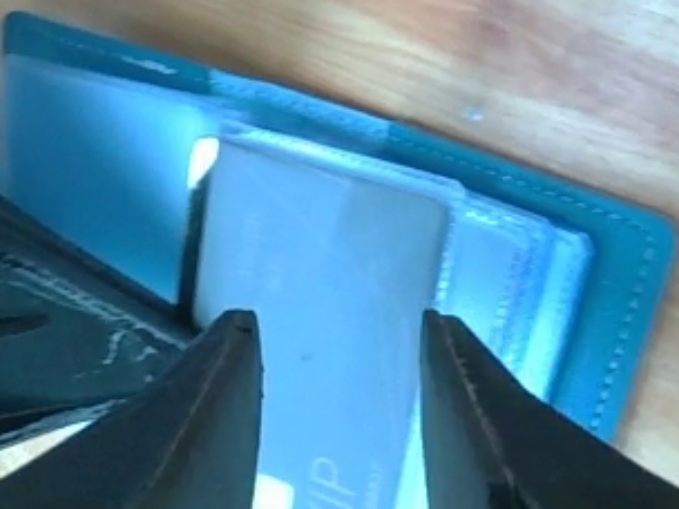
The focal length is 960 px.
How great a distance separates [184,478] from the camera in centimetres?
8.5

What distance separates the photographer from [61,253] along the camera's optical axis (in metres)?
0.19

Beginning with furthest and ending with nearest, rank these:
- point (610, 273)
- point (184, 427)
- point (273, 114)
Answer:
point (273, 114) > point (610, 273) > point (184, 427)

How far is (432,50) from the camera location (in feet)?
0.59

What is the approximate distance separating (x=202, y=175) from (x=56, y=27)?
5.4 centimetres

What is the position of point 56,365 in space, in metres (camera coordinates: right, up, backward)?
(-0.056, -0.022, -0.190)

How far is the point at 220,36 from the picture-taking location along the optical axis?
0.693 ft

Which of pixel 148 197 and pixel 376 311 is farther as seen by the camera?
pixel 148 197

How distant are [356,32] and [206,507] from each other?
12.1cm

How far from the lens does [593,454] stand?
88 mm

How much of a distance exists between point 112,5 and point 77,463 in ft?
0.54

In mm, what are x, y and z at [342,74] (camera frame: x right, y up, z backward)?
(1, 36, -193)

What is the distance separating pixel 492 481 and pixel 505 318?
90 mm

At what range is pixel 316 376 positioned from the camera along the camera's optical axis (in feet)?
0.64

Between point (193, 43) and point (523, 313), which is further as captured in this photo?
point (193, 43)

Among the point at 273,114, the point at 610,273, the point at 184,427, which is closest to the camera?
the point at 184,427

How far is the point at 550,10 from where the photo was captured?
0.538 feet

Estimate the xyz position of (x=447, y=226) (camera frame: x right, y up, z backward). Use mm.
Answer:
(20, 5, -173)

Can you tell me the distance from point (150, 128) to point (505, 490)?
141mm

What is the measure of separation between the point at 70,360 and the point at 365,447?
6.1 centimetres

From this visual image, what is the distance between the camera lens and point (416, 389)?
0.18 meters

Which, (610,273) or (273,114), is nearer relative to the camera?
(610,273)

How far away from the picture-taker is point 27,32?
216 millimetres
